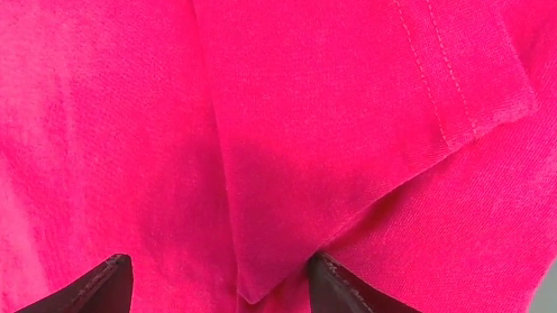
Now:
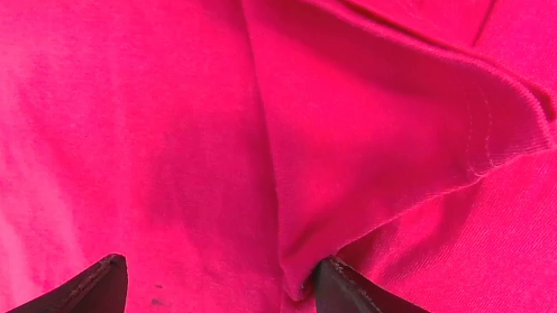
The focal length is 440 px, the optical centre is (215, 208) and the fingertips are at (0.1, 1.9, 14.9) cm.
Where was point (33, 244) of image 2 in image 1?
out of view
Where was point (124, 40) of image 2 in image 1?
[71, 49]
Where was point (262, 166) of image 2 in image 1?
[211, 166]
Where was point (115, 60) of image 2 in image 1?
[64, 68]
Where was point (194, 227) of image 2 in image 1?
[148, 230]
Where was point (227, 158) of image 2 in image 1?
[177, 160]
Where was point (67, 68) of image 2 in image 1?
[19, 78]
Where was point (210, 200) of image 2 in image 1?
[162, 203]
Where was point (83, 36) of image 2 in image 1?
[33, 46]
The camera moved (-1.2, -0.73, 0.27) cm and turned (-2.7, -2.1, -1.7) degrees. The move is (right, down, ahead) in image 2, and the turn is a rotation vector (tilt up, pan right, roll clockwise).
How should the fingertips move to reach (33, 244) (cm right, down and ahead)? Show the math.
Same point in image 1: out of view, so can't triangulate
Depth by eye ≈ 19.7 cm
Right of the camera = (x − centre x) × depth / focal length = (33 − 215) × 19.7 / 440 = -8.1 cm
Down from the camera = (y − centre y) × depth / focal length = (244 − 208) × 19.7 / 440 = 1.6 cm
From the fingertips = (right, down, depth) − fingertips = (-8.1, 1.6, 19.7) − (0.1, 1.9, 14.9) = (-8.2, -0.3, 4.8) cm
Would closing now pinch that exact spot? no
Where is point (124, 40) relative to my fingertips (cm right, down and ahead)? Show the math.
Same point in image 1: (71, 49)
Lens distortion: small
Corrected for the turn = (71, 49) rotated by (2.7, 2.1, 1.7) degrees = (91, 23)
Shift in x = 91 − 124 = -33 px
Pixels from centre = 91 − 215 = -124 px
Depth = (focal length × move right − pixels from centre × move ahead) / shift = (440 × (-1.2) − (-124) × 0.27) / (-33) = (-528 − (-33.48)) / (-33) = -494.52 / (-33) = 15.0 cm
Right of the camera = (x − centre x) × depth / focal length = (124 − 215) × 15.0 / 440 = -3.1 cm
Down from the camera = (y − centre y) × depth / focal length = (40 − 208) × 15.0 / 440 = -5.7 cm
From the fingertips = (right, down, depth) − fingertips = (-3.1, -5.7, 15.0) − (0.1, 1.9, 14.9) = (-3.2, -7.6, 0.1) cm
Would closing now pinch that exact spot? no
